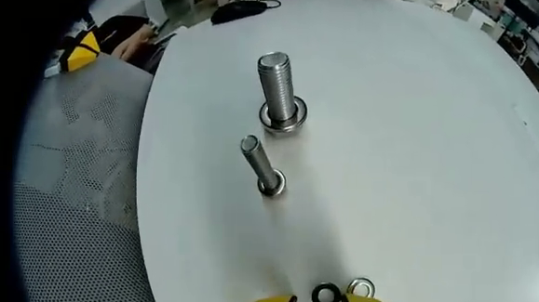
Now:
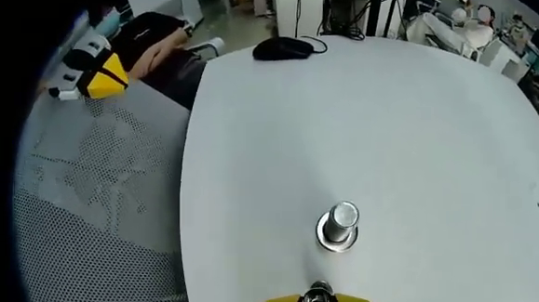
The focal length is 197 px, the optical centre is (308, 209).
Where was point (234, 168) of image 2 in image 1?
[188, 98]
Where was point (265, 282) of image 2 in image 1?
[212, 187]
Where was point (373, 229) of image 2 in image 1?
[331, 115]
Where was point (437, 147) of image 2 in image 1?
[395, 56]
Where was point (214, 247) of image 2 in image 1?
[165, 168]
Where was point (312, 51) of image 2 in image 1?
[266, 7]
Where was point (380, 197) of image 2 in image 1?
[335, 90]
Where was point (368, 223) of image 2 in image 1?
[324, 111]
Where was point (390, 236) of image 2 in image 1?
[353, 121]
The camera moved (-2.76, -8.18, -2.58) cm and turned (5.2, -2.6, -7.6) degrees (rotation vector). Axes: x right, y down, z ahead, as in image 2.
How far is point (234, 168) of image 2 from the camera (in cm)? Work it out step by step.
Same point in image 1: (188, 98)
Lens distortion: too large to triangulate
Depth ≈ 21.0 cm
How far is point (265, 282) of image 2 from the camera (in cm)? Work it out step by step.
Same point in image 1: (212, 187)
Lens distortion: too large to triangulate
Depth ≈ 17.3 cm
